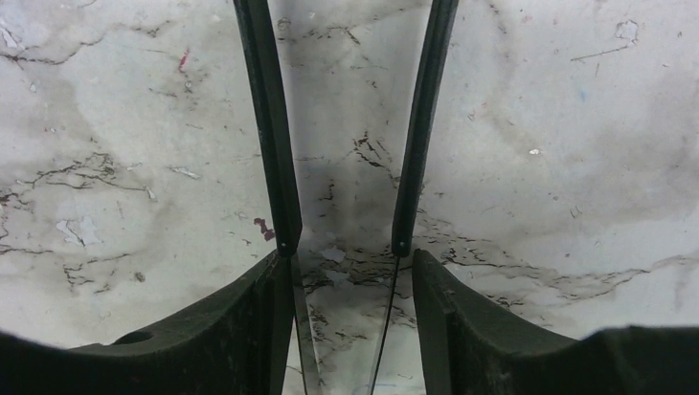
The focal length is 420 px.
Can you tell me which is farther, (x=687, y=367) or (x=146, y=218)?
(x=146, y=218)

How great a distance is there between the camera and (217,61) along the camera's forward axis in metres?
0.129

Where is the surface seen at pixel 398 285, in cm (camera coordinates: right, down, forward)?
(1.9, 3.4, 15.7)

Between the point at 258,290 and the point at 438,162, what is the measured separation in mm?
72

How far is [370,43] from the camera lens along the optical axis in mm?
126

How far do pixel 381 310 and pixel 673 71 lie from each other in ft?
0.418

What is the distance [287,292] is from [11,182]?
0.337 feet

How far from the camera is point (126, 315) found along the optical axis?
16.6 centimetres

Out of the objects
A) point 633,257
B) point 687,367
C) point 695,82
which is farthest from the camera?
point 633,257

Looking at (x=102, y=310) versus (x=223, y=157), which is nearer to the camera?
(x=223, y=157)

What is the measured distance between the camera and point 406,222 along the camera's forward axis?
0.474 ft

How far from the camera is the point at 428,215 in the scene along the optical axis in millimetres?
146

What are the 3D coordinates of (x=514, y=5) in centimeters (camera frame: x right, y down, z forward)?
(4.8, -5.6, 12.0)

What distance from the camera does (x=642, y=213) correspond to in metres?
0.143

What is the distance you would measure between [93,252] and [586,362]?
167 millimetres

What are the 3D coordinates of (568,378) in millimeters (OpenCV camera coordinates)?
(21, 18, 39)

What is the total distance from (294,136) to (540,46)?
8.1 centimetres

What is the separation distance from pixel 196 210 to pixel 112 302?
5.5 cm

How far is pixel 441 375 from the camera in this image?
0.087m

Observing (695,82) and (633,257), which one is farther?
(633,257)

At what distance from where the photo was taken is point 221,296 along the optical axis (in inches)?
4.00

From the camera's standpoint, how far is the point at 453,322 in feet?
0.271

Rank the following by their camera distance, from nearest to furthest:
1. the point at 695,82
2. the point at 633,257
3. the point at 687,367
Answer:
the point at 687,367, the point at 695,82, the point at 633,257
